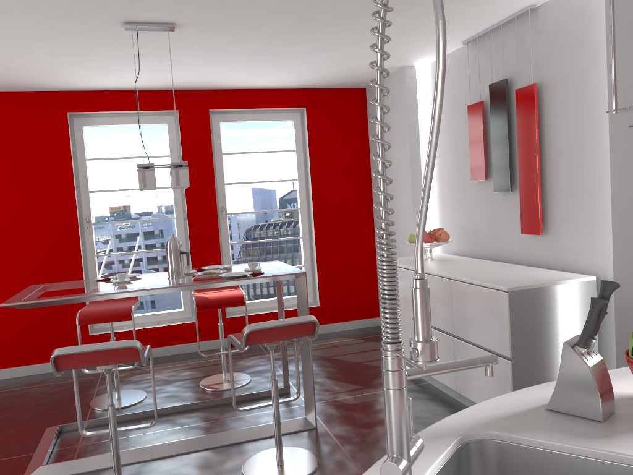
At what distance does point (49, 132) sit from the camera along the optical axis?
5045 mm

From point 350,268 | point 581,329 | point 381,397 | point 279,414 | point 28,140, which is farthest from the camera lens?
point 350,268

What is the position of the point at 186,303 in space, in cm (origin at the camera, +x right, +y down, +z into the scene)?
(-132, 67, 558)

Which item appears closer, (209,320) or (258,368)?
(258,368)

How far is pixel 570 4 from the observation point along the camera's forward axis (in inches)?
131

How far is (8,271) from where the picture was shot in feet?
16.4

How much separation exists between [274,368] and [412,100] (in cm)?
307

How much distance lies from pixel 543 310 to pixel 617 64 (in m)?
1.36

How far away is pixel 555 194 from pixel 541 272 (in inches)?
20.7

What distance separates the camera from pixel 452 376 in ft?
12.2

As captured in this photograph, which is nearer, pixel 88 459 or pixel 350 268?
pixel 88 459

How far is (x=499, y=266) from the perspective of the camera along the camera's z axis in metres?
3.86

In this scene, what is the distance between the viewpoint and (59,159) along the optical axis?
5.08m

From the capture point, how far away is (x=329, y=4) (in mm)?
3282

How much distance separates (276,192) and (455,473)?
15.6 feet

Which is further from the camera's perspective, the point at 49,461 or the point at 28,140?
the point at 28,140

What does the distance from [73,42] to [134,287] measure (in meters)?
1.76

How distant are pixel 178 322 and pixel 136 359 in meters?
3.00

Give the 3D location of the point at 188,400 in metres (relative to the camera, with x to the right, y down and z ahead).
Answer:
(-0.97, 1.23, 4.13)

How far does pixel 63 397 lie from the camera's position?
440 cm

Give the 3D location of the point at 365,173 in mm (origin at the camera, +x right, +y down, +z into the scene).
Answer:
(527, -695, 5956)

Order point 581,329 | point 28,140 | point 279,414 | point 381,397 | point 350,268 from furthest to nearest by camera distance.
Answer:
point 350,268 > point 28,140 > point 381,397 > point 581,329 > point 279,414

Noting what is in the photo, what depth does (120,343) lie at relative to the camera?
2512mm
